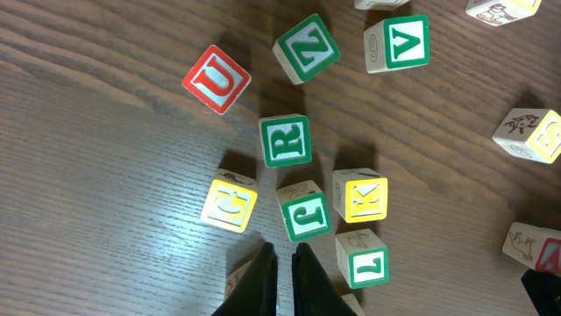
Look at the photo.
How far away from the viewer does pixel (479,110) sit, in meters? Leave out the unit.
0.226
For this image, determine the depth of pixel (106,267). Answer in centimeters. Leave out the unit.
21.1
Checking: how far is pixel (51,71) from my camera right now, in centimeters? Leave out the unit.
18.1
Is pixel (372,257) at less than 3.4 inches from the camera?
Nope.
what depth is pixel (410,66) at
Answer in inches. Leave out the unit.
7.1
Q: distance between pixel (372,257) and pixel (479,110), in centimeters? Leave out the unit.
14.5
